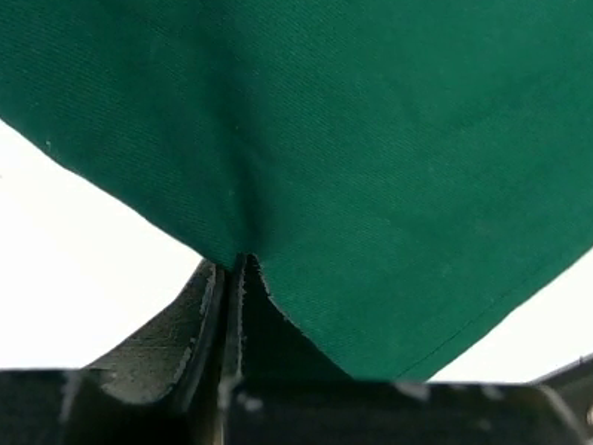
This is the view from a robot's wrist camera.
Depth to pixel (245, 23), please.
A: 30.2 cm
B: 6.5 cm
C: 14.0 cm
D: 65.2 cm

C

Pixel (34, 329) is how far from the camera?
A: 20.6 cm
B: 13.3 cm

A

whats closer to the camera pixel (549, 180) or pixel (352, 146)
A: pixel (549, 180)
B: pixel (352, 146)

B

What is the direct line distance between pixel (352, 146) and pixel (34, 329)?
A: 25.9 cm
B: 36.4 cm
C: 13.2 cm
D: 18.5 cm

C

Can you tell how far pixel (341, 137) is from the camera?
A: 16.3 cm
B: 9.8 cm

A

